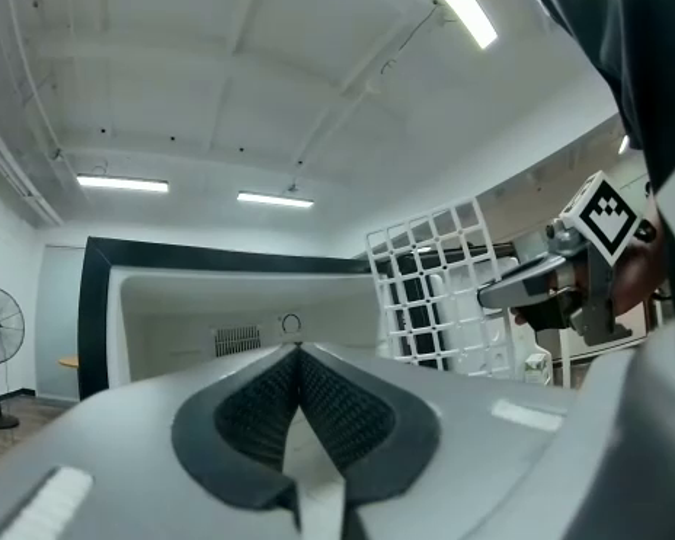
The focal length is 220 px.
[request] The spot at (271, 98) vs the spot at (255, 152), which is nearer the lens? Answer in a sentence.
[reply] When the spot at (271, 98) and the spot at (255, 152) are compared by distance to the camera, the closer is the spot at (271, 98).
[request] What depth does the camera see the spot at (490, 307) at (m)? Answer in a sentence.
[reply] The spot at (490, 307) lies at roughly 0.23 m from the camera.
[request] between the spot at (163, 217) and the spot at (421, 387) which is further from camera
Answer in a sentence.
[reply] Ranking the spot at (163, 217) and the spot at (421, 387) by depth, the farther comes out as the spot at (163, 217).
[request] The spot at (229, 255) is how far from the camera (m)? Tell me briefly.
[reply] The spot at (229, 255) is at a depth of 0.19 m.
